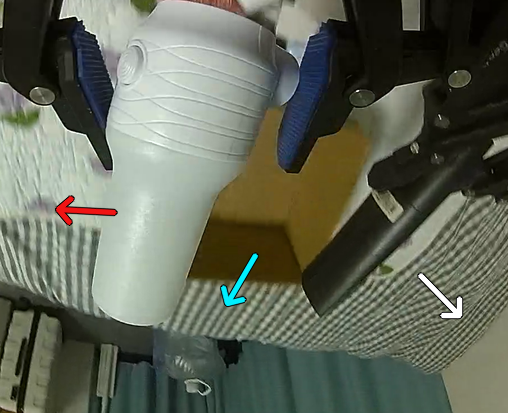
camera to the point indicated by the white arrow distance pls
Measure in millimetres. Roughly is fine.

Around 703 millimetres

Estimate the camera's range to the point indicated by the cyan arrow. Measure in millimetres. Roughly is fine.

Around 532 millimetres

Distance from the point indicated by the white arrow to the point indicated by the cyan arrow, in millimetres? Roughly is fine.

Around 579 millimetres

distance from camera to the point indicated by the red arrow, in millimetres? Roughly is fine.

Around 381 millimetres

